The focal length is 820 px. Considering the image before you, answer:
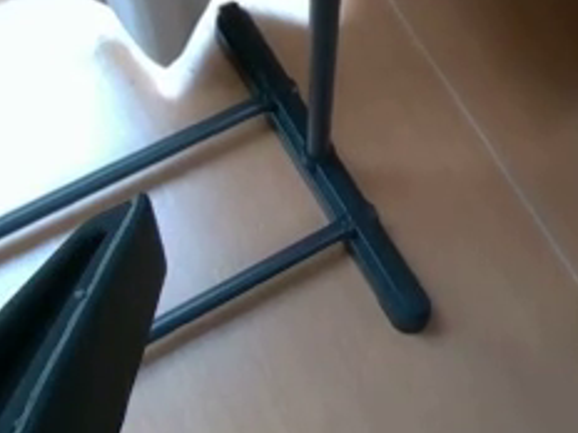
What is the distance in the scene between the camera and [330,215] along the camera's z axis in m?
0.865

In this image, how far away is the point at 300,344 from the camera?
0.822m

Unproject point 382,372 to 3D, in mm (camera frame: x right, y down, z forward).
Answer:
(94, 156, 807)

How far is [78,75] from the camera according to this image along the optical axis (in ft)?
3.102

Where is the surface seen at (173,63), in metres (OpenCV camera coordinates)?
(-0.122, -0.166, 0.919)

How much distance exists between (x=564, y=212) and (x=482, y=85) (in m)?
0.179

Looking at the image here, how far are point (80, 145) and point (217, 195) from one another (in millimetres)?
156

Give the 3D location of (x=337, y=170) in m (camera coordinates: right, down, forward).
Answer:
(0.053, -0.049, 0.868)

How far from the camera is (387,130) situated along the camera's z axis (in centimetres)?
91.1

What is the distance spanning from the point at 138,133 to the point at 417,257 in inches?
12.98

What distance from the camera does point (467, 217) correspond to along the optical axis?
34.15 inches

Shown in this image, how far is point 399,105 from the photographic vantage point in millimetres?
923

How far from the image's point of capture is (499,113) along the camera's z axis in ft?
3.009

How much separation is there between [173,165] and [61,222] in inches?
5.02

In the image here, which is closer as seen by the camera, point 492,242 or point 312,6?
point 312,6

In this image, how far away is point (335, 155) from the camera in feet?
2.873

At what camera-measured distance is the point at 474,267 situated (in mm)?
846

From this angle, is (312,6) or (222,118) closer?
(312,6)

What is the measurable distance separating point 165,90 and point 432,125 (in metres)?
0.298

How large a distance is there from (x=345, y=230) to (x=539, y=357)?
24.0 cm
